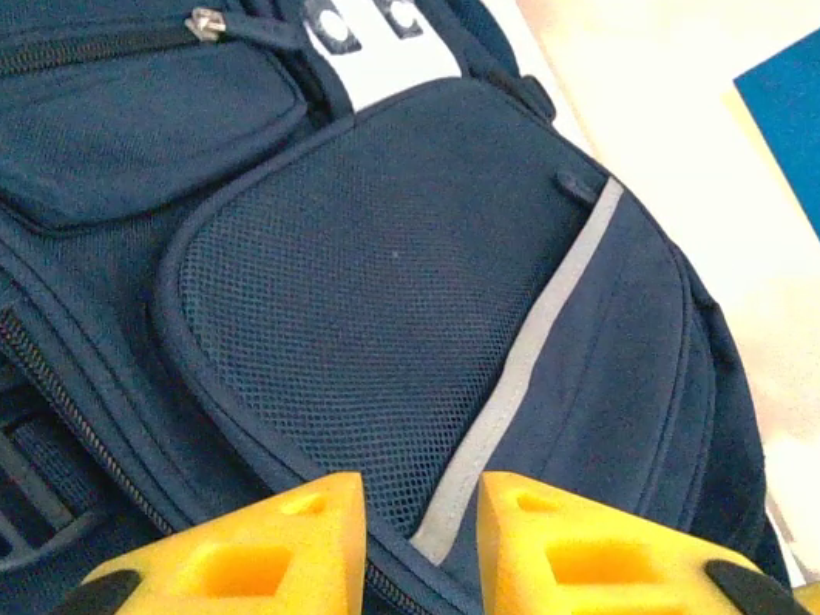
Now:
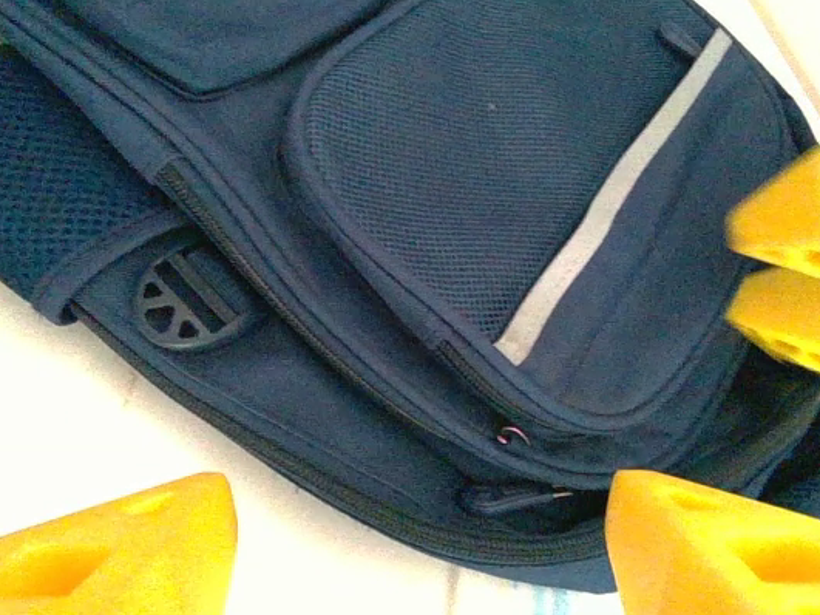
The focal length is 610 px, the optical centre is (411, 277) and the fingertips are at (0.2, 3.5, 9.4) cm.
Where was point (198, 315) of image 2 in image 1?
[15, 523]
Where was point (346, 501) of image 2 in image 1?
out of view
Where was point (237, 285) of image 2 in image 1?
[80, 470]
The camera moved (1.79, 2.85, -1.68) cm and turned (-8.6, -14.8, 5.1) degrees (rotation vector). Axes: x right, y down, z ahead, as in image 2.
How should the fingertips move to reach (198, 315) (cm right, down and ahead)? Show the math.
Match in image 1: (15, 523)
Lens distortion: small
With the camera's turn undone = (15, 523) rotated by (8.6, 14.8, -5.1) degrees = (238, 423)
Parallax in y = 423 - 315 = 108 px
Pixels from centre = 423 - 277 = 146 px
Depth = (focal length * move down - pixels from centre * move ahead) / parallax = (610 * 2.85 - 146 * (-1.68)) / 108 = (1738.5 - (-245.28)) / 108 = 1983.78 / 108 = 18.4 cm
Right of the camera = (x - centre x) * depth / focal length = (198 - 411) * 18.4 / 610 = -6.4 cm
Down from the camera = (y - centre y) * depth / focal length = (315 - 277) * 18.4 / 610 = 1.1 cm
From the fingertips = (right, down, depth) - fingertips = (-6.4, 1.1, 18.4) - (0.2, 3.5, 9.4) = (-6.6, -2.4, 9.0) cm
Is that point where the fingertips would close? no
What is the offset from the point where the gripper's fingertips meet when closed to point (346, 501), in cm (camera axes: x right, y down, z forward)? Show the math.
Match in image 1: out of view, so can't triangulate
Depth ≈ 18.3 cm
Right of the camera = (x - centre x) * depth / focal length = (346 - 411) * 18.3 / 610 = -1.9 cm
Down from the camera = (y - centre y) * depth / focal length = (501 - 277) * 18.3 / 610 = 6.7 cm
From the fingertips = (right, down, depth) - fingertips = (-1.9, 6.7, 18.3) - (0.2, 3.5, 9.4) = (-2.1, 3.2, 8.9) cm
Is that point where the fingertips would close? no
